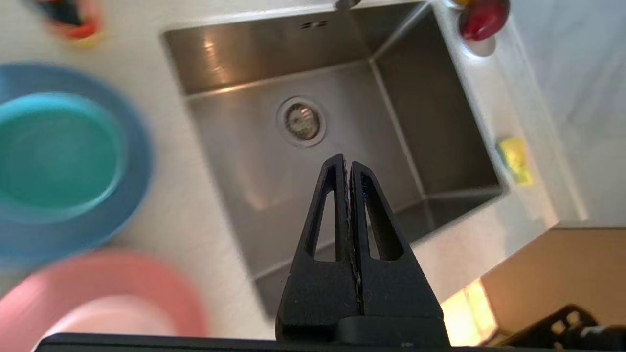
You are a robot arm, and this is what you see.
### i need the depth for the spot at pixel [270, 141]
669 millimetres

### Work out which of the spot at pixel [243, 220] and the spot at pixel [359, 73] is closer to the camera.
the spot at pixel [243, 220]

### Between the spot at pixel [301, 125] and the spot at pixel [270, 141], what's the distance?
83 millimetres

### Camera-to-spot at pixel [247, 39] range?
506 millimetres

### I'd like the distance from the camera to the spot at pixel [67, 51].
356 millimetres

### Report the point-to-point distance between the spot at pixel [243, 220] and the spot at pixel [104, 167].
314 millimetres

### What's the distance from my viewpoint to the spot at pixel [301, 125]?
704 millimetres

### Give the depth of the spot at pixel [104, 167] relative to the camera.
330 millimetres

